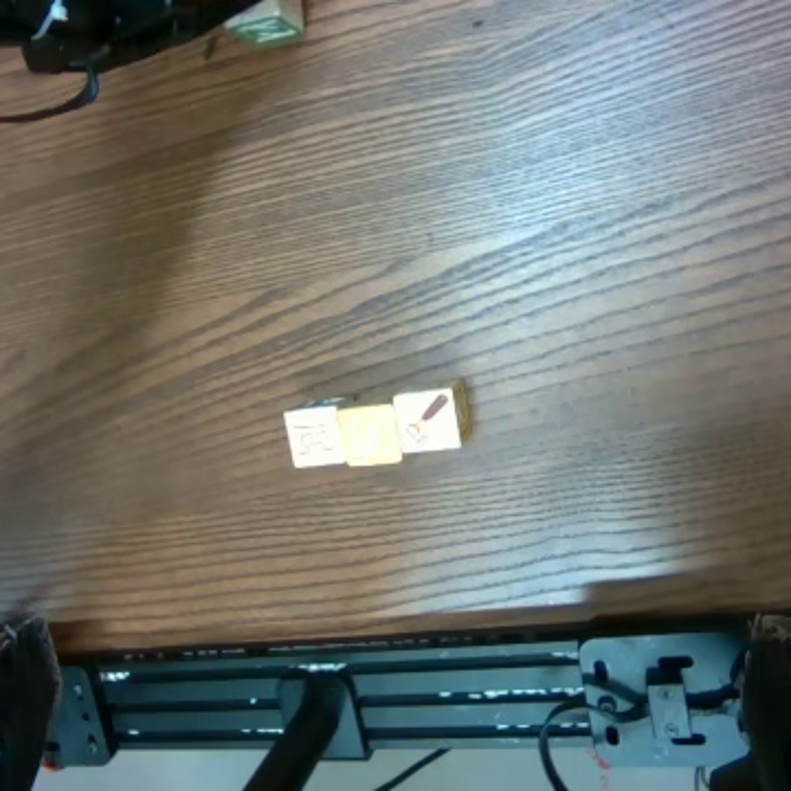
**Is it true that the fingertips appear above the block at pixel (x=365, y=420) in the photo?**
no

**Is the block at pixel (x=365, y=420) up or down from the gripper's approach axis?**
down

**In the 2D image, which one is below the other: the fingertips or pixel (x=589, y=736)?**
pixel (x=589, y=736)

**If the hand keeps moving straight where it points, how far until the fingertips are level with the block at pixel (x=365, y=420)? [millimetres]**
249

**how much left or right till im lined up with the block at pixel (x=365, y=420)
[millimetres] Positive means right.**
-17

